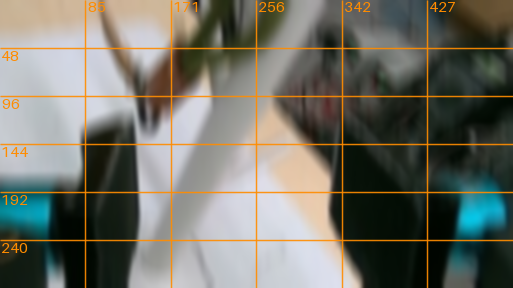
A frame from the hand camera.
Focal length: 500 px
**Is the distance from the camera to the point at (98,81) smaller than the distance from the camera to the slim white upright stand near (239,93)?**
no

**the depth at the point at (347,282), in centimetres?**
34.6 cm

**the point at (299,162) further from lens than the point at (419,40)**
no

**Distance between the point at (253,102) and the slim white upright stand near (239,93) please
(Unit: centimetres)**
0.6 cm

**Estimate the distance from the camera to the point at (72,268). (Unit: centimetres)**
7.8 cm

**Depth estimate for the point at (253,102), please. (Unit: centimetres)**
19.0 cm

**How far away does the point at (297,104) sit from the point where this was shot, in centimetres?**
159.6 cm

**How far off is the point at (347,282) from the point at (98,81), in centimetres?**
23.9 cm

